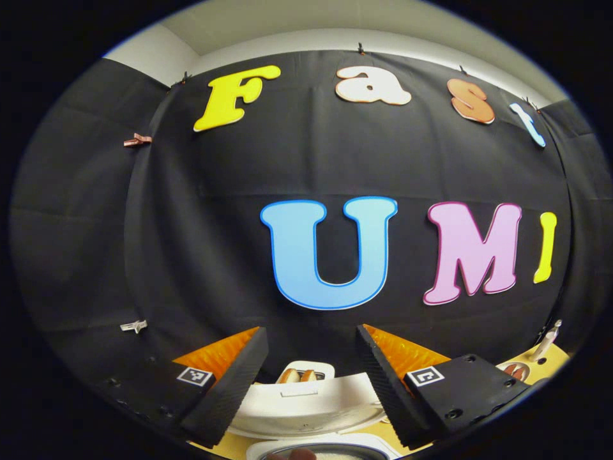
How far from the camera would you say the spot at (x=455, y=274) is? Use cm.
41.0 cm.

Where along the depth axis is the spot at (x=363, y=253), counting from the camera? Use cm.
46.7 cm.

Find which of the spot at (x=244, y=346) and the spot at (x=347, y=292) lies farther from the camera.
The spot at (x=347, y=292).

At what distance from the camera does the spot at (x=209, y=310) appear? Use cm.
50.5 cm.

